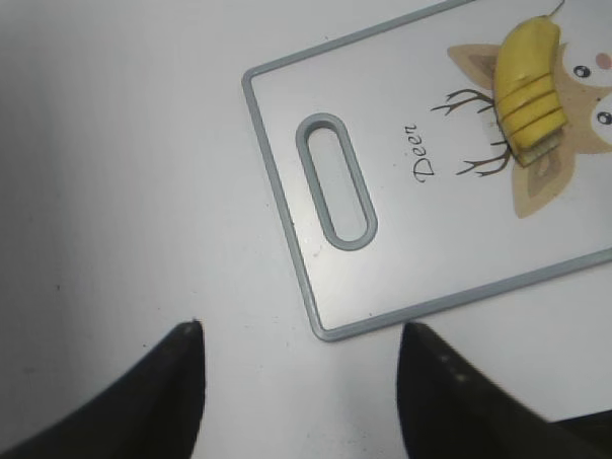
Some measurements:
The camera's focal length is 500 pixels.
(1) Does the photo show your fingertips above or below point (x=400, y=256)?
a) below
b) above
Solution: a) below
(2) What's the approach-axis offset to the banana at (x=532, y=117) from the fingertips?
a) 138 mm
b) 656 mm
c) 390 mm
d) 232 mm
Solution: d) 232 mm
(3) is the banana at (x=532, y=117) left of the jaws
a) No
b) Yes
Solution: a) No
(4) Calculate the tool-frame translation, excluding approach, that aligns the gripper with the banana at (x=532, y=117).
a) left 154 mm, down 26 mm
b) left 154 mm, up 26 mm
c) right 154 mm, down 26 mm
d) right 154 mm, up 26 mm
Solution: d) right 154 mm, up 26 mm
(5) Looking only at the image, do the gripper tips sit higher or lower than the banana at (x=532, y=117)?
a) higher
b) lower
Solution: b) lower
